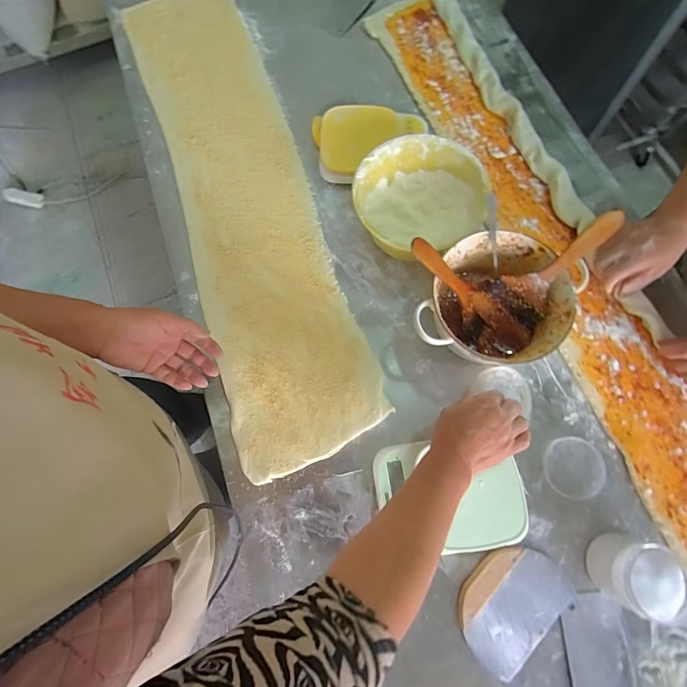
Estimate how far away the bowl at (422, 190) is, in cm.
62.0
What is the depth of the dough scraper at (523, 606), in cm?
49.9
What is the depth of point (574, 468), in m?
0.539
